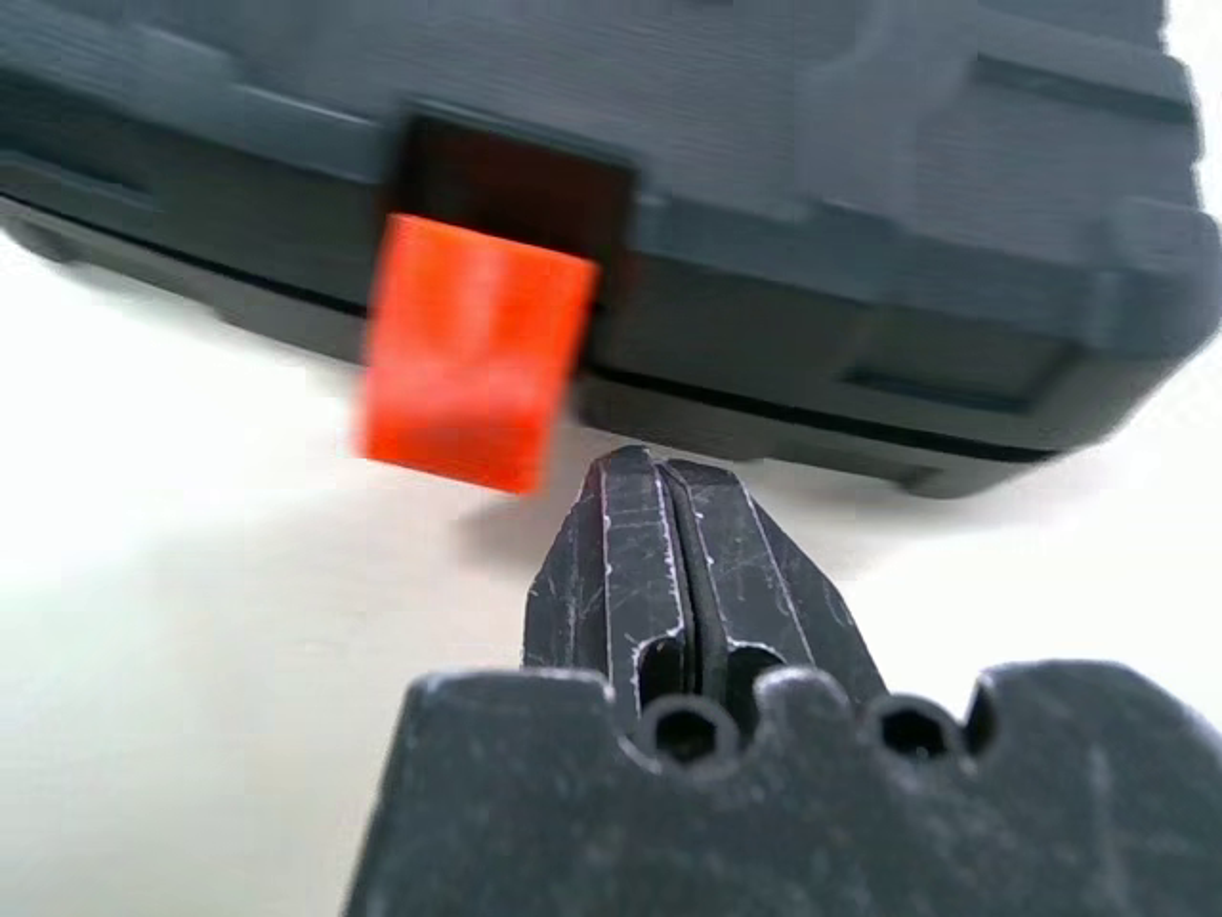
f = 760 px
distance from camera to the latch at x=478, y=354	9.6 centimeters
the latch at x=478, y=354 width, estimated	2.6 centimeters
